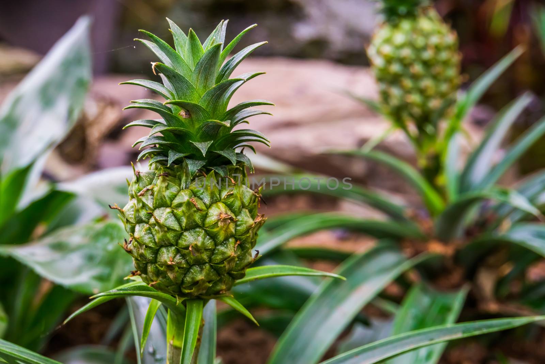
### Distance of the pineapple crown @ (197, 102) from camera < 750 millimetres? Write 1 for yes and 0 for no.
1

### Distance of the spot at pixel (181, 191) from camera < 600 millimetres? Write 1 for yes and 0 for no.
1

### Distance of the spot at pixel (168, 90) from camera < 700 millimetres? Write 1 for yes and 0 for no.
1

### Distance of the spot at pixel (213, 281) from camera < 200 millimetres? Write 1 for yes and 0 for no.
0

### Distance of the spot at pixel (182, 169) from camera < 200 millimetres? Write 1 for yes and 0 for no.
0

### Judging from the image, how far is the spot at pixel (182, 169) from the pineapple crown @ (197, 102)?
3.8 centimetres

